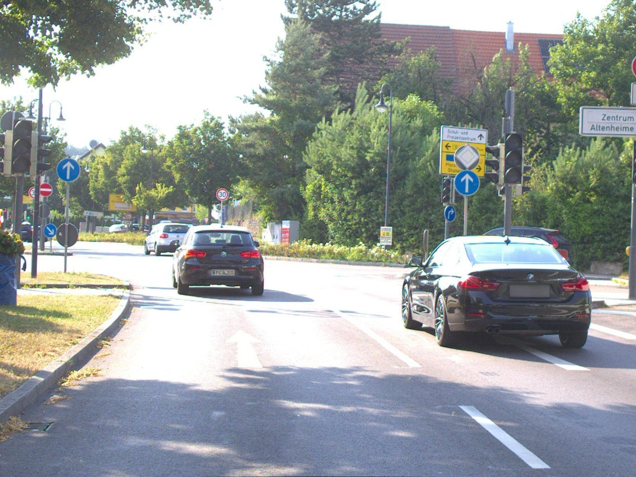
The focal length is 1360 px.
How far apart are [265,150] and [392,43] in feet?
45.9

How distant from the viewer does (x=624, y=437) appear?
9954mm

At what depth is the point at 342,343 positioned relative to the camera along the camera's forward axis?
1718 cm

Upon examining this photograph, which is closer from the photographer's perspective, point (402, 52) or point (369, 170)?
point (369, 170)

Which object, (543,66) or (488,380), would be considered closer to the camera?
(488,380)

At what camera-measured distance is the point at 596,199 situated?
4906 centimetres

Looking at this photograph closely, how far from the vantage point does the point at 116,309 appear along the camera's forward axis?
826 inches

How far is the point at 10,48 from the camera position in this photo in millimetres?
18219

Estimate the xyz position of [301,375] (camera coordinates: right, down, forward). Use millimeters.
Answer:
(-163, 1352, 13574)

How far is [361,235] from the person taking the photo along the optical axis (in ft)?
194

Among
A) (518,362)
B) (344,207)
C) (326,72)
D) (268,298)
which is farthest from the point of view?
(326,72)

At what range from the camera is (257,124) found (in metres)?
69.4

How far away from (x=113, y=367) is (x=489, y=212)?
128 feet

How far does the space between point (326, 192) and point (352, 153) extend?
428cm

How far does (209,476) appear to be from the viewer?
8.05 meters

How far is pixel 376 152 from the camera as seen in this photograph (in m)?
56.6

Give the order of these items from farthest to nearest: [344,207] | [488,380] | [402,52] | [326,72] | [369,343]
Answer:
[402,52]
[326,72]
[344,207]
[369,343]
[488,380]

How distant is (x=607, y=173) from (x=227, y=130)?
82.7 ft

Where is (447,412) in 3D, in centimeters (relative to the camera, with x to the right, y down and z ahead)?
(104, 139, 1098)

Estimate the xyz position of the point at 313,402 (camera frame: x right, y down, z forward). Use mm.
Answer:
(-34, 1382, 11586)

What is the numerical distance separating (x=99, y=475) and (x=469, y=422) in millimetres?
3394

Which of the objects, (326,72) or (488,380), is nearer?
(488,380)

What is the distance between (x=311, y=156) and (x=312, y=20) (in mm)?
7187
